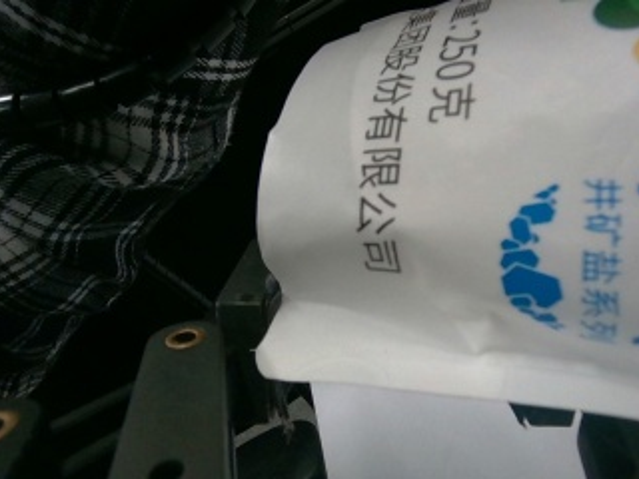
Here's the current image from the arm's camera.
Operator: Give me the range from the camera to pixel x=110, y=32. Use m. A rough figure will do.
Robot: 0.18 m.
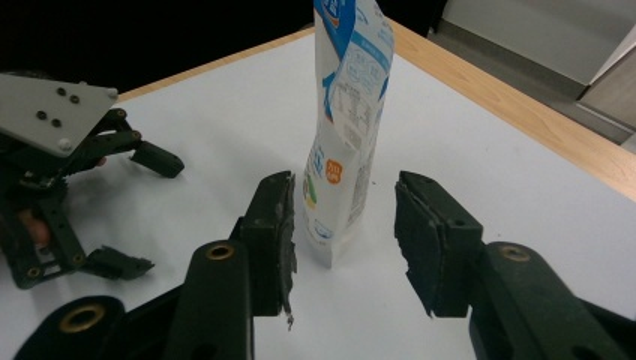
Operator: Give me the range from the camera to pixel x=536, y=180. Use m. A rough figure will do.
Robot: 0.31 m.
